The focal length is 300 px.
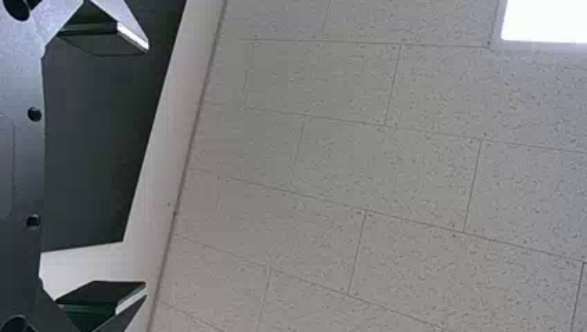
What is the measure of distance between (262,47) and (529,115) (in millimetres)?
972

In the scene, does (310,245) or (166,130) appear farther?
(166,130)

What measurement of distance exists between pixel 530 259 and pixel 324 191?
641mm

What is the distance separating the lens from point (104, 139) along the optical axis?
91.8cm

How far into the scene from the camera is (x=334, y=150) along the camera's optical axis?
1087 mm

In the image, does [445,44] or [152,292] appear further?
[152,292]

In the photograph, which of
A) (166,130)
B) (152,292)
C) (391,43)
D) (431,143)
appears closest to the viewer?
(431,143)

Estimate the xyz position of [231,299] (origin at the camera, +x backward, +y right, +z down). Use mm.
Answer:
(-1165, -246, 512)

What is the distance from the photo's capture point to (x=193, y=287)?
1234mm

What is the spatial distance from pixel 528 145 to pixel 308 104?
71.7cm

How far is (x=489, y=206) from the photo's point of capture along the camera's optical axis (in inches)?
35.35

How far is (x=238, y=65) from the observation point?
1270 mm

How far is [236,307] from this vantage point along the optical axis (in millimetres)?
1155

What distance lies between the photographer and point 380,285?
982mm

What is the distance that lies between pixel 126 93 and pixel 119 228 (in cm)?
46.6

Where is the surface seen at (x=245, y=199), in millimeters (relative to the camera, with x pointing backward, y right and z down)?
(-1191, -195, 124)

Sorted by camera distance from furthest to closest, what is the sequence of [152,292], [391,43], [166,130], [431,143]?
[152,292] > [166,130] > [391,43] > [431,143]

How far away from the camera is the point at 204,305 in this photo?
120.5 cm

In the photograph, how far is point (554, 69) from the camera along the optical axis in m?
0.875

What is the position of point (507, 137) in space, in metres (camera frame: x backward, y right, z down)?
(-0.900, 0.646, -0.095)

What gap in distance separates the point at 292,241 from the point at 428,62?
782 millimetres

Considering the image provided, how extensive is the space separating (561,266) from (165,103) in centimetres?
137.1

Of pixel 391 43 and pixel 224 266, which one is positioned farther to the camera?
pixel 224 266
